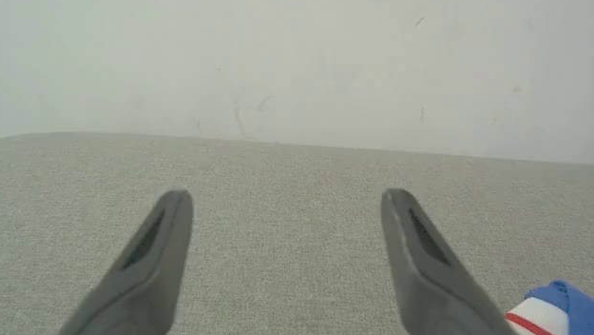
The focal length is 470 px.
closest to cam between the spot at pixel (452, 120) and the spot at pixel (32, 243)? Should be the spot at pixel (32, 243).
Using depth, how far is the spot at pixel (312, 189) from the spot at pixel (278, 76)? Around 266 mm, point to point.
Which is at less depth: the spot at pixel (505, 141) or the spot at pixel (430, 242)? That would be the spot at pixel (430, 242).
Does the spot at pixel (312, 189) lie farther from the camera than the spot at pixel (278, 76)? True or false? False.
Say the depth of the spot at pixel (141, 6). That's 590 mm.
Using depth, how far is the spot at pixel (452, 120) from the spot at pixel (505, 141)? Looks like 89 mm.
